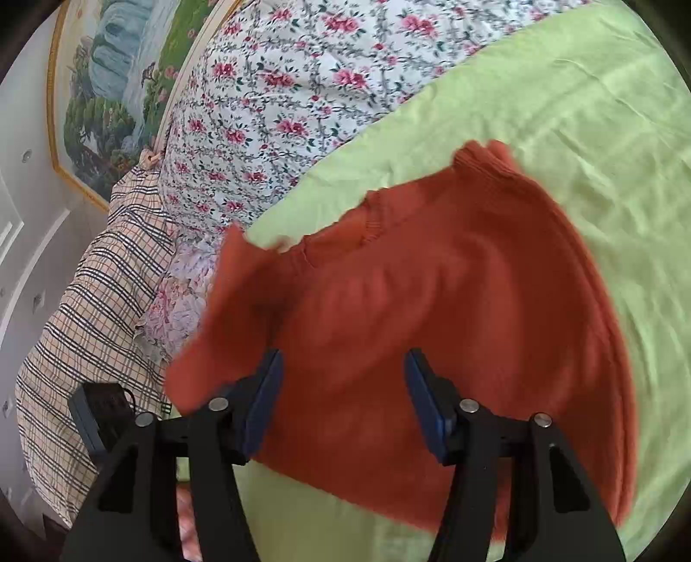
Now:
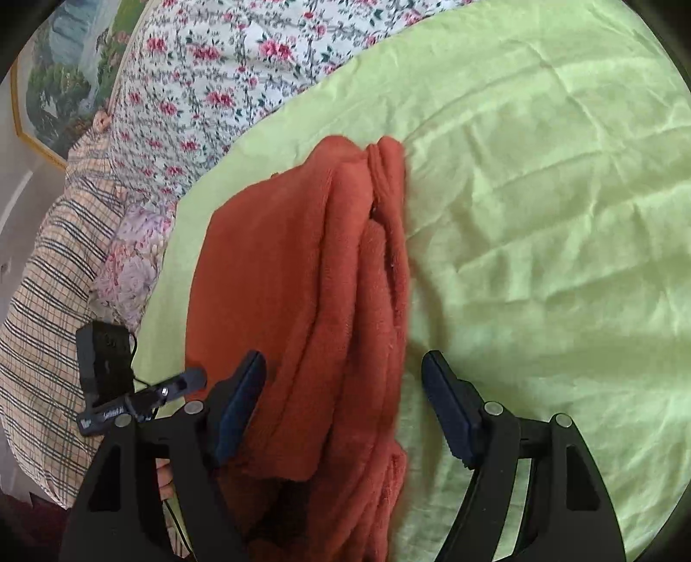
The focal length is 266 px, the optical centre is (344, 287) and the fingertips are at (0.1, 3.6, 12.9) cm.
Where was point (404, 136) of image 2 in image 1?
[507, 142]
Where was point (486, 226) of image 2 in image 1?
[603, 192]
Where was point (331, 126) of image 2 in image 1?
[426, 143]
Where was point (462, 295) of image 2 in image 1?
[609, 240]
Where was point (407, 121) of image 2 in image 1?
[504, 131]
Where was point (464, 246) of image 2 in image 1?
[594, 208]
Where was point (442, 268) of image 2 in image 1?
[584, 227]
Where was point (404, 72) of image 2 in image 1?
[480, 94]
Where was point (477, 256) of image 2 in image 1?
[607, 212]
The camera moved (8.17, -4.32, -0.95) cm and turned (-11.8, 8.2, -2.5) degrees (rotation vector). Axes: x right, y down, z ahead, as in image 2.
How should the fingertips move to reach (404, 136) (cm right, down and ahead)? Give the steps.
Match in image 1: (507, 142)
Lens distortion: too large to triangulate
Depth by eye ≈ 17.8 cm
Right of the camera ≈ 4.7 cm
Down from the camera ≈ -11.7 cm
From the fingertips = (right, down, depth) - fingertips = (4.7, -11.7, 17.8) - (0.1, 3.6, 12.9) = (4.6, -15.3, 4.9) cm
If I closed now, would that point be between the fingertips? no
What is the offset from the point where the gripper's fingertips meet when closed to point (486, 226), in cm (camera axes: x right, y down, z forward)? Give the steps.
Match in image 1: (603, 192)
Lens distortion: too large to triangulate
Depth by eye ≈ 11.4 cm
Right of the camera ≈ 6.9 cm
Down from the camera ≈ -3.0 cm
From the fingertips = (right, down, depth) - fingertips = (6.9, -3.0, 11.4) - (0.1, 3.6, 12.9) = (6.8, -6.6, -1.5) cm
If I closed now, would that point be between the fingertips? no
